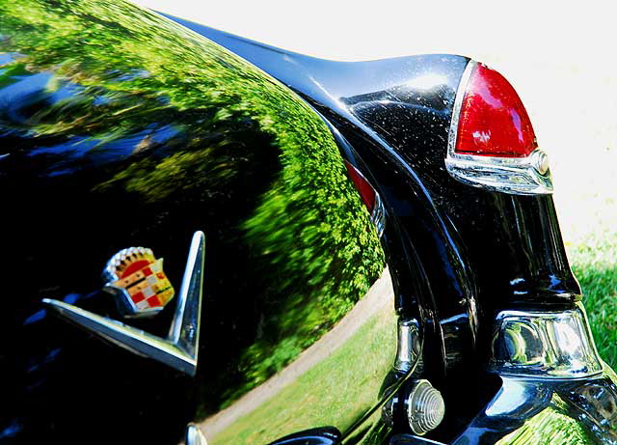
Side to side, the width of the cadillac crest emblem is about 0.13m.
